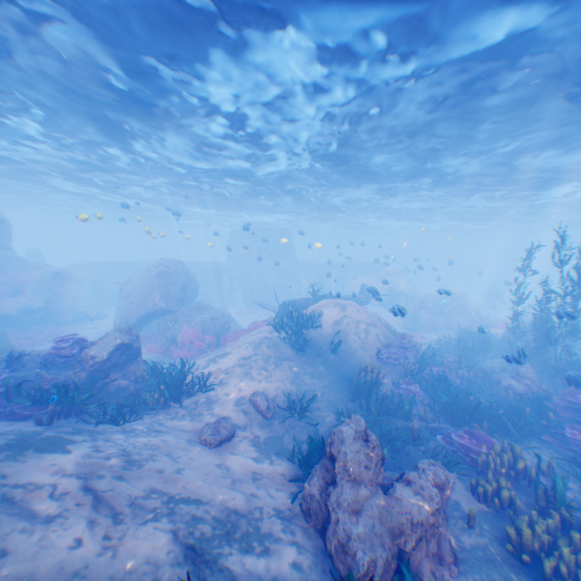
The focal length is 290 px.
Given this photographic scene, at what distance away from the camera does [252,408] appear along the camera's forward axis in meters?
10.4

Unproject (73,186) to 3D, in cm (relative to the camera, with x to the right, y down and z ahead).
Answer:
(-2145, -1030, 2878)

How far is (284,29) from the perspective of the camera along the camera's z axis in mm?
8797

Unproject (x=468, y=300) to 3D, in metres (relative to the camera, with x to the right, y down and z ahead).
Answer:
(20.88, 1.12, 34.00)

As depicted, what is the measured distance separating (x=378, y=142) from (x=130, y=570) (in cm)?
1873

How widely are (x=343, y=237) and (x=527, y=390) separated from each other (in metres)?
55.8

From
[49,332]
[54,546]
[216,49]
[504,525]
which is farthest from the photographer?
[49,332]

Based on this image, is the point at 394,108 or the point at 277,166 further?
the point at 277,166

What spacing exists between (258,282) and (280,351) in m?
26.2

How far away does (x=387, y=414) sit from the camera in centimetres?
1085

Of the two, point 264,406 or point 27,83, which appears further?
point 27,83

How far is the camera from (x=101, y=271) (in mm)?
25500

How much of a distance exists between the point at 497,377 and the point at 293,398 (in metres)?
10.5

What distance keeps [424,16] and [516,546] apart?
1311 centimetres

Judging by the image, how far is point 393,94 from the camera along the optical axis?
1187cm

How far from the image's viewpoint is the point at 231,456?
26.2ft

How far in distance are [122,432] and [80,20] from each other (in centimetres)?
1216

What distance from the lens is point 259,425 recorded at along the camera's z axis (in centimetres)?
977

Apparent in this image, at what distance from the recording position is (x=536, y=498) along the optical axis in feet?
22.5

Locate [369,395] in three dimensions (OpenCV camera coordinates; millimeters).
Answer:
(3080, 4066, 11266)

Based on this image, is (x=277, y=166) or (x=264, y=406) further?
(x=277, y=166)

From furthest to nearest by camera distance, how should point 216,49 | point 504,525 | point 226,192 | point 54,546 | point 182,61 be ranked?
1. point 226,192
2. point 182,61
3. point 216,49
4. point 504,525
5. point 54,546

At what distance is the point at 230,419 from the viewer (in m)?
9.85
